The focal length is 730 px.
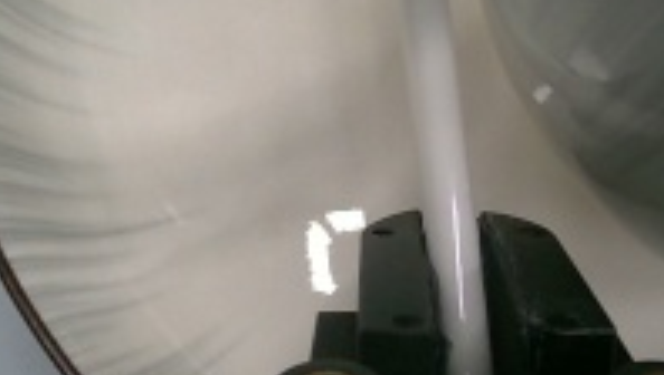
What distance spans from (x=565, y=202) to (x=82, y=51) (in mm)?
80

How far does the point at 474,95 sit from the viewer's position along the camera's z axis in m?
0.13

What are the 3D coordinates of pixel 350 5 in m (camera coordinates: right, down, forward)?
(0.004, -0.032, 0.132)

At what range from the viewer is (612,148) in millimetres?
73

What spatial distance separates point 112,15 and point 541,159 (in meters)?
0.07

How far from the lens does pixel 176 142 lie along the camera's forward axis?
11.6 cm

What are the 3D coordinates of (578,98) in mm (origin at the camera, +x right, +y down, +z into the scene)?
(25, -9, 73)

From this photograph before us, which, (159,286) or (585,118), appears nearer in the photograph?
(585,118)

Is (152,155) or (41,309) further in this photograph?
(152,155)

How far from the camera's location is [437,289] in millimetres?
89

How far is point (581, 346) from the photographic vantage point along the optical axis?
7.1cm

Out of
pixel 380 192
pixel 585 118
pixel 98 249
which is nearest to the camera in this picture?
pixel 585 118

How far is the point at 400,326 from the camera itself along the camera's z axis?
7.8cm

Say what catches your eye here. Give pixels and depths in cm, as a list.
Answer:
- plate (105, 199): 10.5 cm

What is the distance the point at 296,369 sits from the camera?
0.240 feet

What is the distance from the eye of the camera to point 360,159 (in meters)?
0.12

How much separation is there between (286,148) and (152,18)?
0.03 meters
